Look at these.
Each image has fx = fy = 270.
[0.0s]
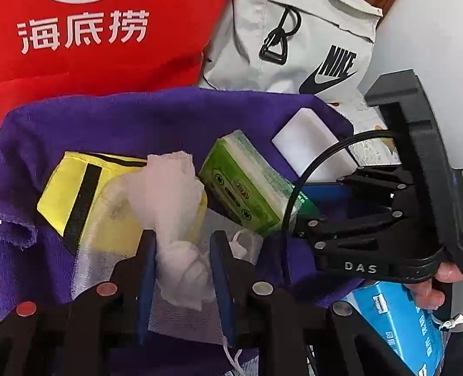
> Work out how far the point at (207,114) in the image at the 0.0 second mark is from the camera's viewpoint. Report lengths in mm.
244
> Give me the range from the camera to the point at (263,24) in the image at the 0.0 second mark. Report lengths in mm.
233
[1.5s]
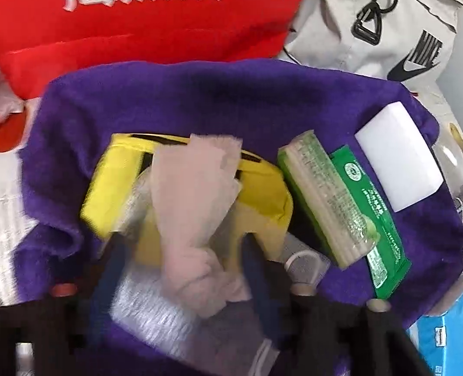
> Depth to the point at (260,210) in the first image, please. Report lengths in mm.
178
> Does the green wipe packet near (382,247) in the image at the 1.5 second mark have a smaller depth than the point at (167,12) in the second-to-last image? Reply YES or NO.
NO
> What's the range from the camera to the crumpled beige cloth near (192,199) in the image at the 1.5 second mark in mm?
111
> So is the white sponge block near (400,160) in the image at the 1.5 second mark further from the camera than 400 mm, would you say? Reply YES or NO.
NO
